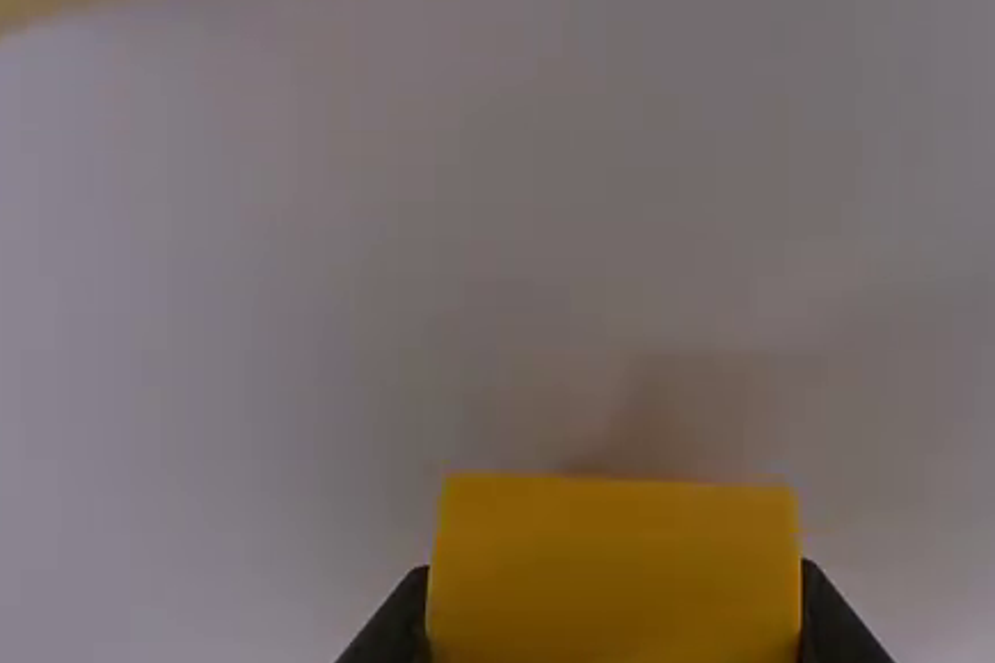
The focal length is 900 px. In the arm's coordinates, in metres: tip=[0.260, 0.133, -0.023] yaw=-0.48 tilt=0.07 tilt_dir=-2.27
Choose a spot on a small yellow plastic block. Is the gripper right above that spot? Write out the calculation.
Small yellow plastic block: pixel (616, 609)
Spot straight below the gripper: (615, 616)
Error right in the image ≈ 0.001 m
Error up in the image ≈ 0.015 m
Image right, in the arm's axes = (cos(yaw), sin(yaw)) = (cos(-0.48), sin(-0.48)) = (0.887, -0.462)
Image up, in the arm's axes = (-sin(yaw), cos(yaw)) = (0.462, 0.887)
Move = error right * image right + error up * image up = 0.001 * (0.887, -0.462) + 0.015 * (0.462, 0.887) = (0.008, 0.013) m
New position = tip + move = (0.260, 0.133) + (0.008, 0.013) = (0.268, 0.146) m
Length of the move = sqrt(0.008^2 + 0.013^2) = 0.015 m
Lined up (within 0.02 m)? 0.015 < 0.02, so yes
